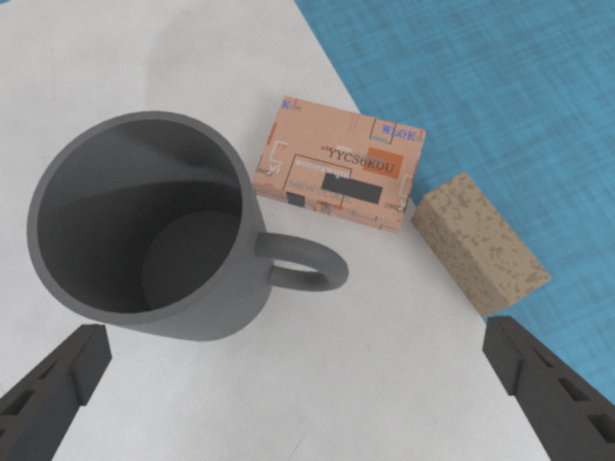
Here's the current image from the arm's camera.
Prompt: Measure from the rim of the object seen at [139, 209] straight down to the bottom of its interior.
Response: 3.7 inches

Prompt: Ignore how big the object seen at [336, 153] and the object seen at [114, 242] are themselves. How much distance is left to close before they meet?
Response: 0.5 inches

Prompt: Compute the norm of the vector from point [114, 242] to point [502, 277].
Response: 7.1 inches

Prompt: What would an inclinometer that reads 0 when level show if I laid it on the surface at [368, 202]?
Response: 0 degrees

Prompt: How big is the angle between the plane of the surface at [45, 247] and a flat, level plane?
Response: 90 degrees

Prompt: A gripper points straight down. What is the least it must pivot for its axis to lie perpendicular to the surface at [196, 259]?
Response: 0 degrees

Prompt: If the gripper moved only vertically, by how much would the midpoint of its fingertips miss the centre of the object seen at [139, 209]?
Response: 2.9 inches

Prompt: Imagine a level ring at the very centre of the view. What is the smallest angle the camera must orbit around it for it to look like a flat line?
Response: 72 degrees

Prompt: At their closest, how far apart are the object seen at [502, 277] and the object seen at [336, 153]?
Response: 0.2 inches

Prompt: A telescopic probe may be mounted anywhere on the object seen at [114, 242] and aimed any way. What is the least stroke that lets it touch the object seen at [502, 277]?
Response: 2.1 inches

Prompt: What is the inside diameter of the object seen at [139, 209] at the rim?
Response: 2.8 inches

